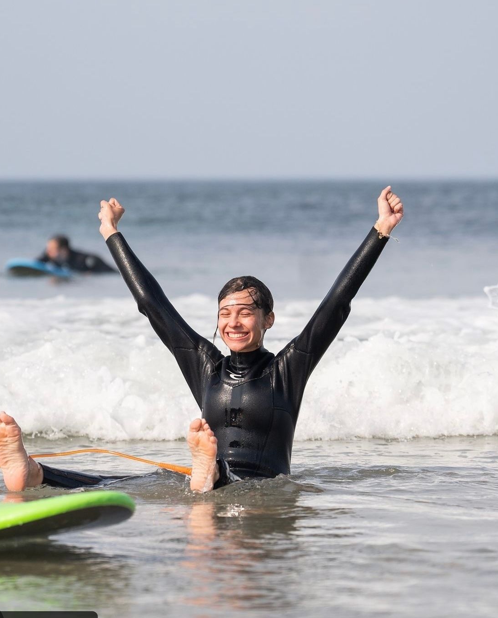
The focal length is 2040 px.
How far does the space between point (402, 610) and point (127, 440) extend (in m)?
7.73

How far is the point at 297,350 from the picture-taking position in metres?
9.43

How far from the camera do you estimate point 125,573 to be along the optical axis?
7068 millimetres

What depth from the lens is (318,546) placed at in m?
7.81

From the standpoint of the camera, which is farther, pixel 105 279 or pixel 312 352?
pixel 105 279

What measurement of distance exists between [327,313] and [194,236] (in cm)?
5371

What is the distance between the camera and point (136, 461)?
38.7ft

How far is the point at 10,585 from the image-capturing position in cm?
682

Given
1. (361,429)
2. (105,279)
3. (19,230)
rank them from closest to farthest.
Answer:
1. (361,429)
2. (105,279)
3. (19,230)

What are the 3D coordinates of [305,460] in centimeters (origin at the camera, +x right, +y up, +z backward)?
(33, -90, -1212)

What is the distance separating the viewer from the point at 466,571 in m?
7.10

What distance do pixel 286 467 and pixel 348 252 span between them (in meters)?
41.5

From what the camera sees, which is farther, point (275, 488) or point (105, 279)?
point (105, 279)

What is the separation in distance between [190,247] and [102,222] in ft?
147

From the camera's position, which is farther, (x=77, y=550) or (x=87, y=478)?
(x=87, y=478)

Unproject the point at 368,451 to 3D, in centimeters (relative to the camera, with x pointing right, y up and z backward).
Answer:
(74, -89, -1273)

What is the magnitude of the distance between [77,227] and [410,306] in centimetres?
5080

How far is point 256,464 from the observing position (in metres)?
9.48

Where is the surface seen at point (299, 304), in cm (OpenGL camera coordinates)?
(59, 5, -2367)

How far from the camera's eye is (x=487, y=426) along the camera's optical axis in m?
14.2

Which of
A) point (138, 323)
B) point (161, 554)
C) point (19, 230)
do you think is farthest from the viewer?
point (19, 230)

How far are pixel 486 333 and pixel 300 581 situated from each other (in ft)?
40.7

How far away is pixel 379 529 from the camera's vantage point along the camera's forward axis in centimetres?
832
